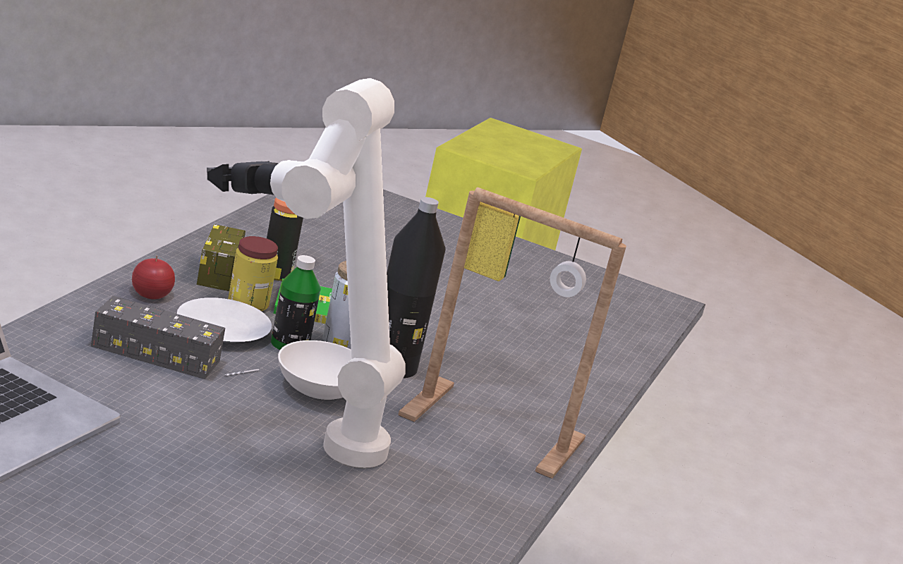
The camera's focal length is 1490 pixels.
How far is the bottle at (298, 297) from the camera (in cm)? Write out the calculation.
Actual size ≈ 15.3 cm
Edge pixels: (290, 342), (306, 256)
Size in pixels = sqrt((306 - 290)^2 + (342 - 256)^2) = 87 px
Distance = focal length * actual size / size in pixels = 1490 * 15.3 / 87 = 262.0 cm
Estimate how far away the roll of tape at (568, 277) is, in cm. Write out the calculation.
Actual size ≈ 5.7 cm
Edge pixels: (555, 291), (580, 266)
Size in pixels = sqrt((580 - 555)^2 + (291 - 266)^2) = 35 px
Distance = focal length * actual size / size in pixels = 1490 * 5.7 / 35 = 242.7 cm
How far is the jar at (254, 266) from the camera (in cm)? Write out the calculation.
Actual size ≈ 12.1 cm
Edge pixels: (247, 304), (260, 237)
Size in pixels = sqrt((260 - 247)^2 + (304 - 237)^2) = 68 px
Distance = focal length * actual size / size in pixels = 1490 * 12.1 / 68 = 265.1 cm
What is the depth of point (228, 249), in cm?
270.1
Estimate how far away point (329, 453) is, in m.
2.25
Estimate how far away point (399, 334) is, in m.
2.51
